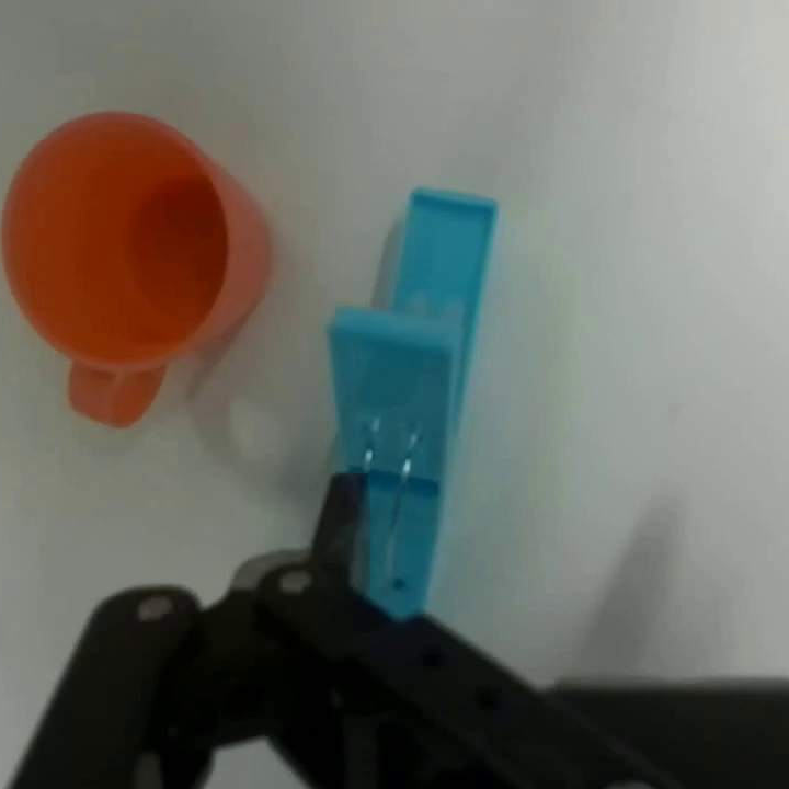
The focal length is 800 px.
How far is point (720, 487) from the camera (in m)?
0.207
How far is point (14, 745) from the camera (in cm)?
26.1
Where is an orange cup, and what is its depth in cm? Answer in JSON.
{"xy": [138, 253], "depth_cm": 22.0}
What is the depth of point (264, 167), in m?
0.216
